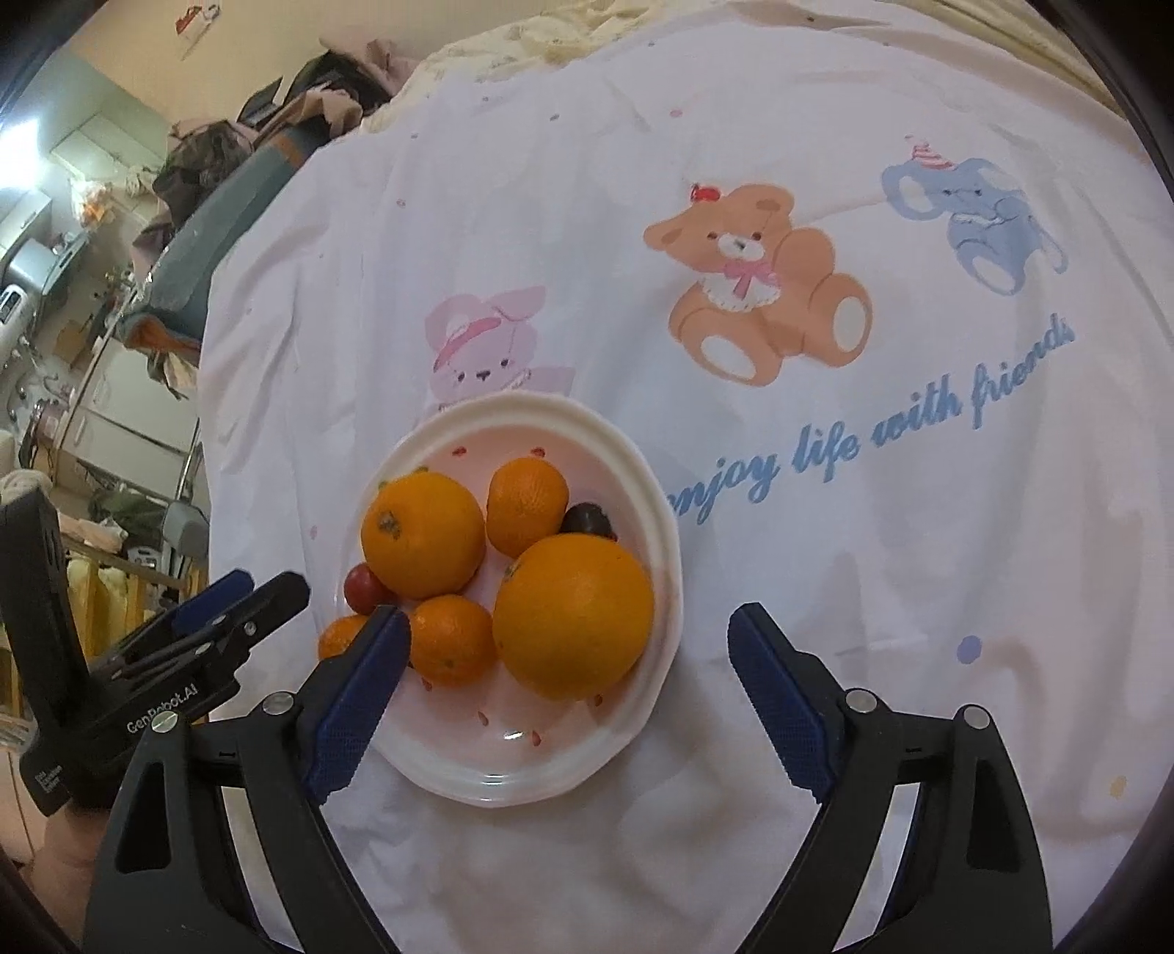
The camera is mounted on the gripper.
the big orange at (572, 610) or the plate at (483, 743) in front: the big orange
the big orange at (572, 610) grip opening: 5cm
